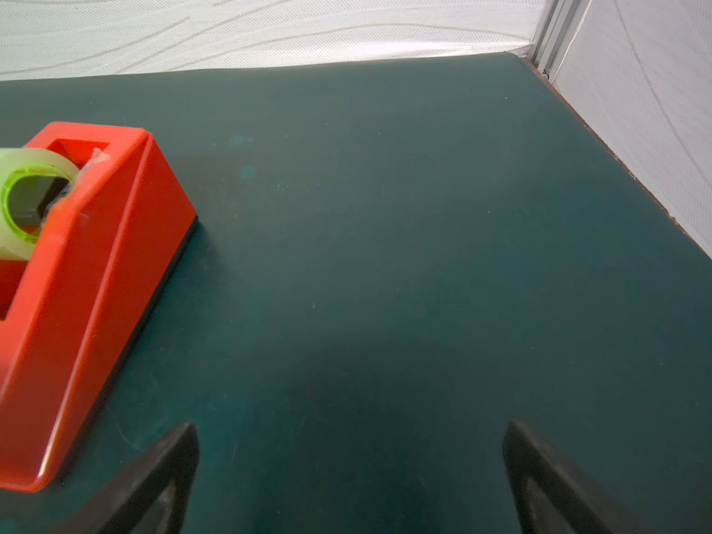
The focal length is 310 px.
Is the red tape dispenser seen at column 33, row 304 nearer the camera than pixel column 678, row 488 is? yes
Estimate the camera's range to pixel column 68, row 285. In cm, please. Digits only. 12.5
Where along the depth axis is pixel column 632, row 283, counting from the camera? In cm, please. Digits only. 19.6
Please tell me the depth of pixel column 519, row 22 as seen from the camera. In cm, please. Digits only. 36.4
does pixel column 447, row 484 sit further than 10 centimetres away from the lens yes
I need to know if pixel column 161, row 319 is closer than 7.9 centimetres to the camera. no
